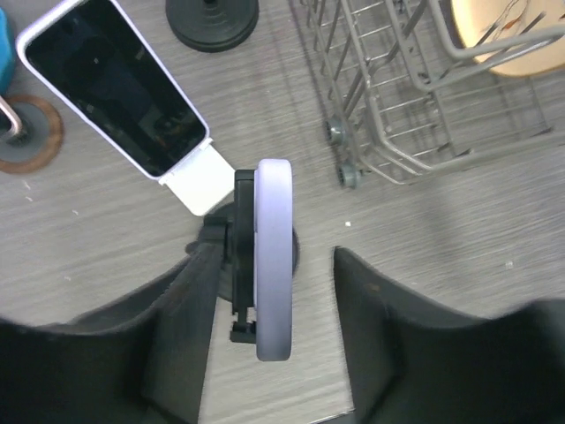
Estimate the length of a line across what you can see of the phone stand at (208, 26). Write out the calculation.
True size ≈ 9.9 cm
Opposite edges: (170, 26), (254, 26)
Apparent size = 254 - 170 = 84 px
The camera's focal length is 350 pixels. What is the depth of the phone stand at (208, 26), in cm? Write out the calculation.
Distance = focal length × true size / apparent size = 350 × 9.9 / 84 = 41.2 cm
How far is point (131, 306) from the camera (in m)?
0.082
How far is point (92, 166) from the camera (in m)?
0.394
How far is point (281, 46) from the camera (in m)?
0.418
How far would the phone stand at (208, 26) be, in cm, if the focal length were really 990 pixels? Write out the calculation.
Distance = focal length × true size / apparent size = 990 × 9.9 / 84 = 116.7 cm
